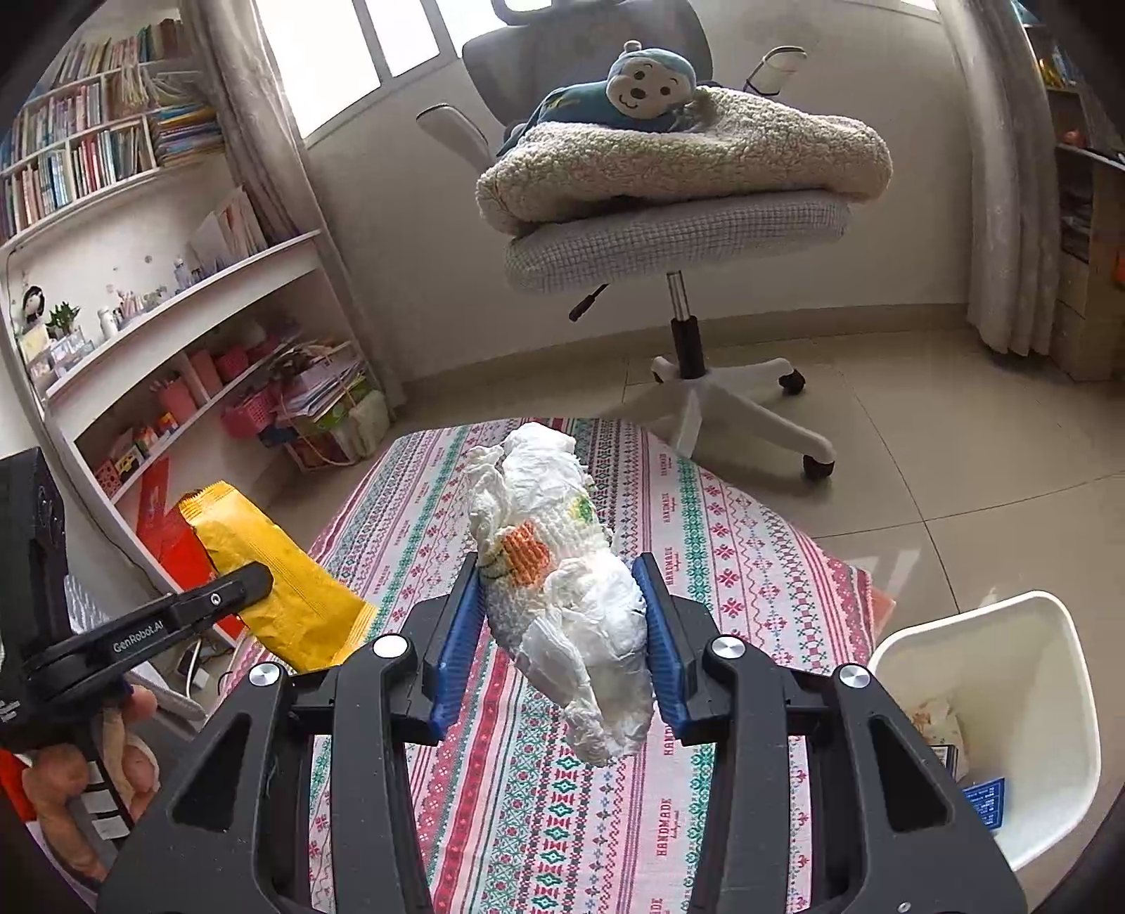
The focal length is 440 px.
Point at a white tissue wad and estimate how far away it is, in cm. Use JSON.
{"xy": [564, 604], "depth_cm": 9.6}
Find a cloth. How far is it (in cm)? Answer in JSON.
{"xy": [521, 826], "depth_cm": 21.0}
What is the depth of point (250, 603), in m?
0.166
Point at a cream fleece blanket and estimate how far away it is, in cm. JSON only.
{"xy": [747, 144], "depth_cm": 35.5}
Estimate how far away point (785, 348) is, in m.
1.106
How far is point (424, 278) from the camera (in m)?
1.244
